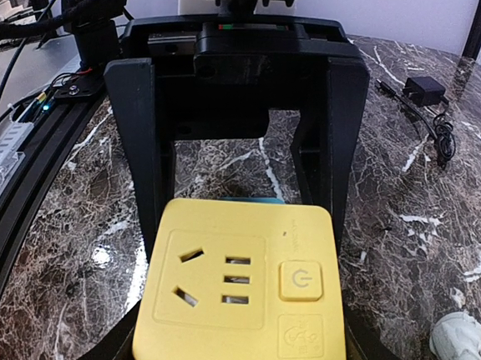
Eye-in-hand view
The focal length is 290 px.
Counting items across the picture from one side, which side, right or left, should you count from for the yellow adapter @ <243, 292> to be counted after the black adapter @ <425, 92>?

Right.

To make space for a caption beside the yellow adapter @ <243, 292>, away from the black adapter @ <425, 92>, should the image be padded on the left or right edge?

Left.

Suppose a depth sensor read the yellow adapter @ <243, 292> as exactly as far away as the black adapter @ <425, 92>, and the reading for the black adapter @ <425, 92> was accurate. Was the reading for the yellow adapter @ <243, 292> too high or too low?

Too high.

